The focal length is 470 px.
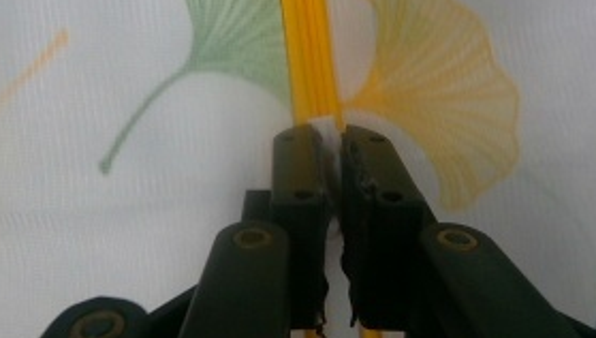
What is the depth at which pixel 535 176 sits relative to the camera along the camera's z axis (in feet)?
0.34

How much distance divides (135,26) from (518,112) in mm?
95

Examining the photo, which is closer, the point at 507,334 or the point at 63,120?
the point at 507,334

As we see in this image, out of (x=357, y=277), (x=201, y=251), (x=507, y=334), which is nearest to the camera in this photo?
(x=507, y=334)

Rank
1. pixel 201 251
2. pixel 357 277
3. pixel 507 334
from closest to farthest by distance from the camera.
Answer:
1. pixel 507 334
2. pixel 357 277
3. pixel 201 251

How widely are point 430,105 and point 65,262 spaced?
3.38 inches

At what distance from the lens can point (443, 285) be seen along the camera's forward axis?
0.06 metres

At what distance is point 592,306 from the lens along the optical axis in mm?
104

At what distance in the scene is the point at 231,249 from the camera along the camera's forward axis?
6.8 centimetres

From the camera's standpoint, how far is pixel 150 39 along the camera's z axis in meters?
0.11

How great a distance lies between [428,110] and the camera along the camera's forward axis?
0.10 meters

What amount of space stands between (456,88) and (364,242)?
56mm

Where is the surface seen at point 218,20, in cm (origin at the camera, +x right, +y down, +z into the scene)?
(-1.7, -3.2, 9.8)

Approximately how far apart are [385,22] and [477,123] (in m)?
0.03

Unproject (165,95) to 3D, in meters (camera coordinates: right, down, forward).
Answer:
(-0.027, -0.015, 0.094)

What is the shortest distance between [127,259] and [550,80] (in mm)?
107

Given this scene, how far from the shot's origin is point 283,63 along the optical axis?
95 millimetres

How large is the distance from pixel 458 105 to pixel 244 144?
5.4 centimetres

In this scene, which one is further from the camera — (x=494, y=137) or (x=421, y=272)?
(x=494, y=137)

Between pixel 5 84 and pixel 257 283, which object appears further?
pixel 5 84

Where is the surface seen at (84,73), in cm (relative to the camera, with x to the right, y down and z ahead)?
(-5.2, -2.3, 11.0)

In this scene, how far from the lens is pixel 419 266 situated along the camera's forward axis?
72mm

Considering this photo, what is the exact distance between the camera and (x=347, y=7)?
0.10 m
